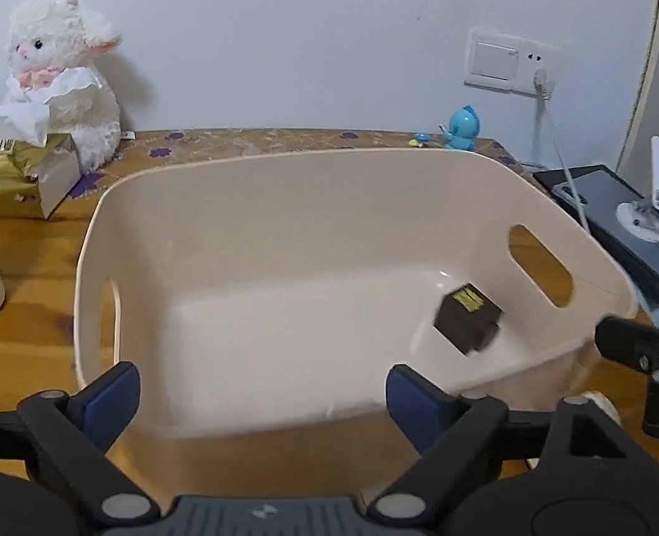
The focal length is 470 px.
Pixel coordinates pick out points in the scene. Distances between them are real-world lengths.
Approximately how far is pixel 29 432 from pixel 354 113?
2.148 feet

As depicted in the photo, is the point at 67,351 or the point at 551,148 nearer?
the point at 67,351

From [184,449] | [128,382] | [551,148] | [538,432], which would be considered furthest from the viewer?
[551,148]

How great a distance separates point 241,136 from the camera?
624mm

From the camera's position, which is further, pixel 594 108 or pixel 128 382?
pixel 594 108

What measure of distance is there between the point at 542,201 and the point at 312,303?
0.629 ft

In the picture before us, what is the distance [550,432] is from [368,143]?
1.936 feet

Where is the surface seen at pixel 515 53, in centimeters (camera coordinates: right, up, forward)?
(29.8, 32.5, 63.2)

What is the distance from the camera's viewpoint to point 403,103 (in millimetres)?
666

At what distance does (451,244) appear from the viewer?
1.280ft

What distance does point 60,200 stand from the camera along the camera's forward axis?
0.454 meters

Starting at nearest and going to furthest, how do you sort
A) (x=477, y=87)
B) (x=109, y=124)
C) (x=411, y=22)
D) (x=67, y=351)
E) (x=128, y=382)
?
(x=128, y=382) → (x=67, y=351) → (x=109, y=124) → (x=411, y=22) → (x=477, y=87)

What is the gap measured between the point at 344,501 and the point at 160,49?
25.04 inches

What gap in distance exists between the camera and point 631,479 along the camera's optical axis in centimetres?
6.1

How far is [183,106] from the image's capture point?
613 mm

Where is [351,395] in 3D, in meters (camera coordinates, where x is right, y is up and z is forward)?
(0.016, -0.084, 0.304)

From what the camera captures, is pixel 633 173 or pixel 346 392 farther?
pixel 633 173

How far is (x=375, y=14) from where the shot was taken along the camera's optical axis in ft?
1.890

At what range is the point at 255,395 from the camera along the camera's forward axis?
297mm

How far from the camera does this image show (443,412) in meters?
0.111

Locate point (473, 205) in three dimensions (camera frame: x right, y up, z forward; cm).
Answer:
(11.8, 4.9, 36.6)

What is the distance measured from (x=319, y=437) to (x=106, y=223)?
180 millimetres

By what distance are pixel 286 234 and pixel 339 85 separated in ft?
1.227
